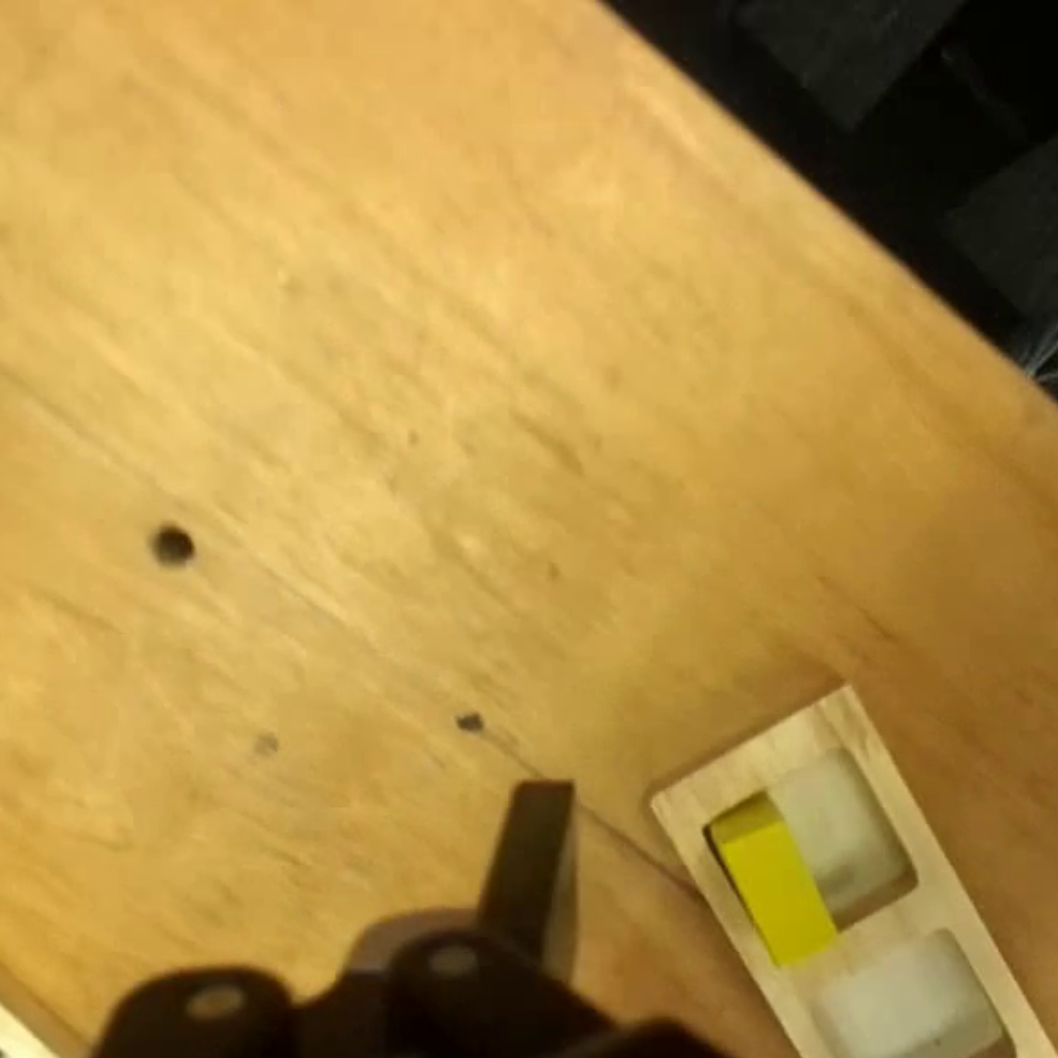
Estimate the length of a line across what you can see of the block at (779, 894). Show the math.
True size: about 3.9 cm
Edges: (733, 808), (813, 956)
Size in pixels = sqrt((813 - 733)^2 + (956 - 808)^2) = 168 px
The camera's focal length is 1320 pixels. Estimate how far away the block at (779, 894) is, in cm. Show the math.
Depth = focal length * true size / size in pixels = 1320 * 3.9 / 168 = 30.6 cm
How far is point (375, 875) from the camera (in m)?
0.31
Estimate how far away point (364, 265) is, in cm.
29.0
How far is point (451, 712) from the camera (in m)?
0.31
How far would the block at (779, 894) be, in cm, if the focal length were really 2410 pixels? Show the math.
Depth = focal length * true size / size in pixels = 2410 * 3.9 / 168 = 55.9 cm
